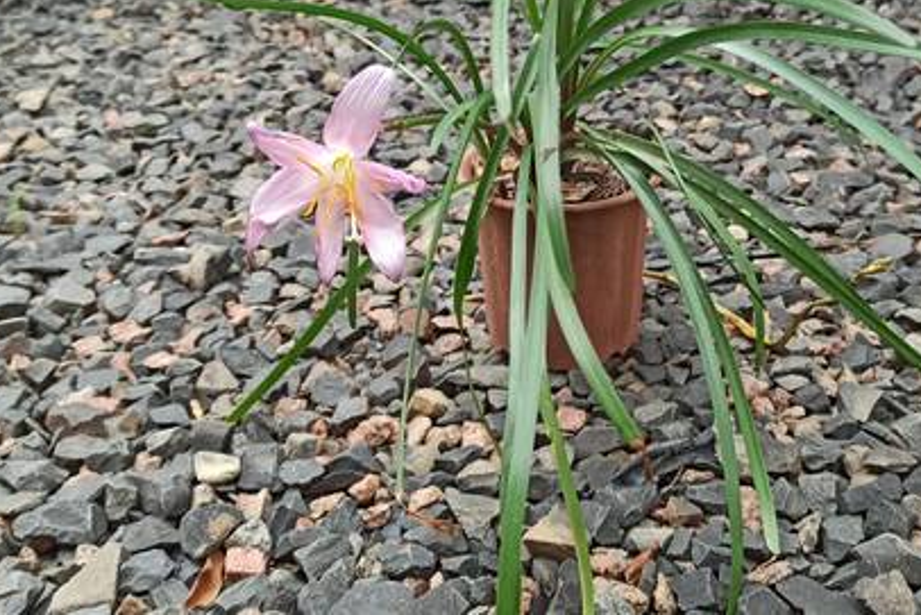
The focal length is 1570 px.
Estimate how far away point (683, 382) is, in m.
1.119
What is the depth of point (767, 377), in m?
1.126
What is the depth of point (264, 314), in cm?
122.6
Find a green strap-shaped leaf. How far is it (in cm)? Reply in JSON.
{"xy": [779, 246], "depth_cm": 99.1}
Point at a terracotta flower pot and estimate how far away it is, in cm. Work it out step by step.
Location: (593, 275)
Opposite edges: (482, 282), (640, 271)
Apparent size = sqrt((640 - 482)**2 + (282 - 271)**2) = 158 px
Actual size ~ 11.1 cm
Distance from the camera = focal length * actual size / apparent size = 1570 * 11.1 / 158 = 110.3 cm
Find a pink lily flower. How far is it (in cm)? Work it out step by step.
Location: (336, 180)
Opposite edges: (323, 282), (355, 76)
Apparent size = sqrt((355 - 323)**2 + (282 - 76)**2) = 208 px
Actual size ~ 12.9 cm
Distance from the camera = focal length * actual size / apparent size = 1570 * 12.9 / 208 = 97.4 cm
